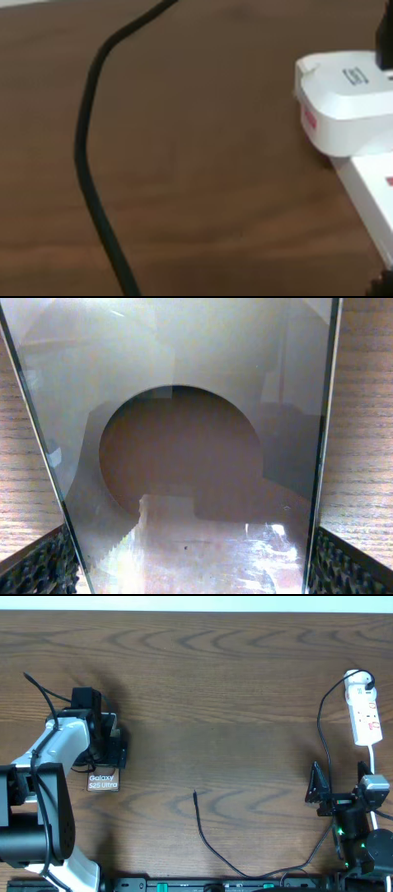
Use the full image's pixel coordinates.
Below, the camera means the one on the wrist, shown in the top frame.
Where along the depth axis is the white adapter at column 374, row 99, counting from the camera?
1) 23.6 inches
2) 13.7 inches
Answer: 2
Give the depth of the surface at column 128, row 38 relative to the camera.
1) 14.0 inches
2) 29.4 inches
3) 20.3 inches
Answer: 3
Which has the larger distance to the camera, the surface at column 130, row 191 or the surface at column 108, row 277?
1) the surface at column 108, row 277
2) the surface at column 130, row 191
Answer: 2
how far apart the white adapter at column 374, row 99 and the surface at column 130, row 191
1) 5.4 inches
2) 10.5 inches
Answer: 1
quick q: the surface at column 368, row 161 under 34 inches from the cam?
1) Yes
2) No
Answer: 1
